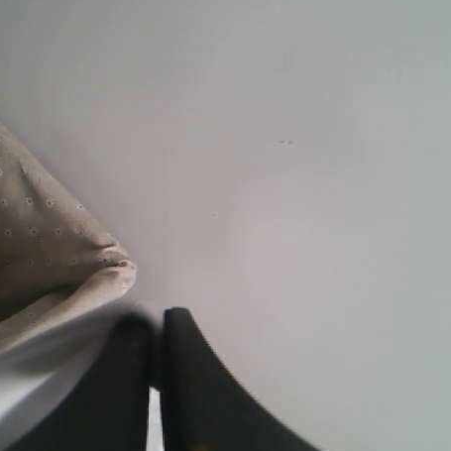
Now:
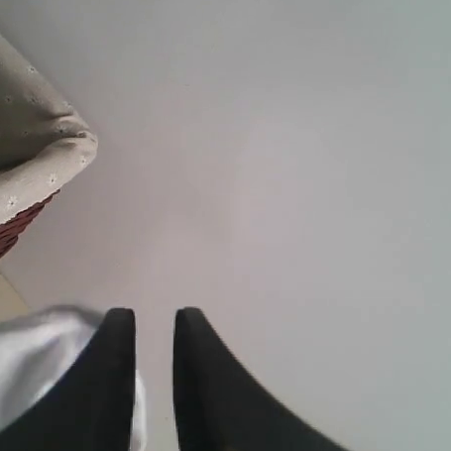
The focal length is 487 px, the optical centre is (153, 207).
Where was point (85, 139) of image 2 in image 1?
[126, 267]
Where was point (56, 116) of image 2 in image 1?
[101, 247]
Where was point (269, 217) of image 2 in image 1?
[293, 336]
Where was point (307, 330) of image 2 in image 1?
[337, 449]
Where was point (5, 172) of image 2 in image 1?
[63, 303]
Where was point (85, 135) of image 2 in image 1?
[126, 263]
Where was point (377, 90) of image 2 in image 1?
[381, 226]
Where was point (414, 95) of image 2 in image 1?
[414, 231]
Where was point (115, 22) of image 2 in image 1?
[150, 165]
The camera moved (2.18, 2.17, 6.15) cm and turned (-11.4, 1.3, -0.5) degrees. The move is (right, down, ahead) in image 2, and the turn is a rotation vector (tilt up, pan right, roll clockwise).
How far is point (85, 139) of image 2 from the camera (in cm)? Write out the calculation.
Same point in image 1: (126, 267)
Lens distortion: small
Corrected for the turn = (126, 267) rotated by (11.4, -1.3, 0.5) degrees = (115, 169)
Shift in x = 115 − 85 = 30 px
Pixels from centre = 115 − 153 = -38 px
Depth = (focal length × move right − pixels from centre × move ahead) / shift = (487 × 2.18 − (-38) × 6.15) / 30 = (1061.66 − (-233.7)) / 30 = 1295.36 / 30 = 43.2 cm
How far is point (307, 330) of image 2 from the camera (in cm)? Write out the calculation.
Same point in image 1: (337, 449)
Lens distortion: small
Corrected for the turn = (337, 449) rotated by (11.4, -1.3, 0.5) degrees = (310, 338)
Shift in y = 338 − 330 = 8 px, too small to triangulate
Estimated depth ≈ 50.0 cm
